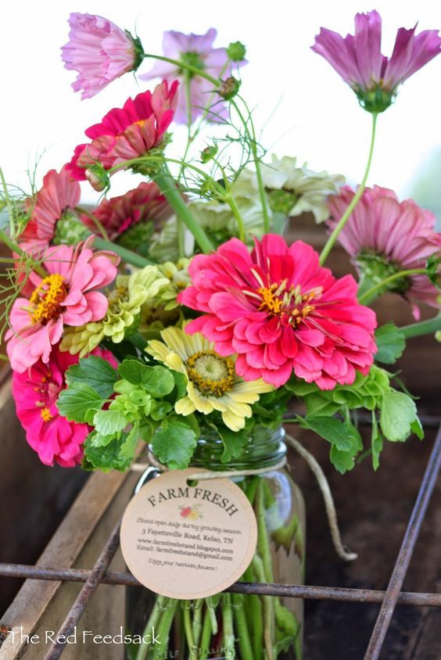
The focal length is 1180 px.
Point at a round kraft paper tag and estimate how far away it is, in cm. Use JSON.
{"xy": [188, 536], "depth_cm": 62.5}
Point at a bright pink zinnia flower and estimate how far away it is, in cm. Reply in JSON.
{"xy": [280, 313], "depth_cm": 57.5}
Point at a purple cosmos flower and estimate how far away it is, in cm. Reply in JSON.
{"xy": [196, 83], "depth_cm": 71.2}
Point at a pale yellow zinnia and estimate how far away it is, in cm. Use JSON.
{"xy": [206, 378], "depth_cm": 59.9}
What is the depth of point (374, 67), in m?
0.613
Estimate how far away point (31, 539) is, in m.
0.819
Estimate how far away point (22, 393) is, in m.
0.616
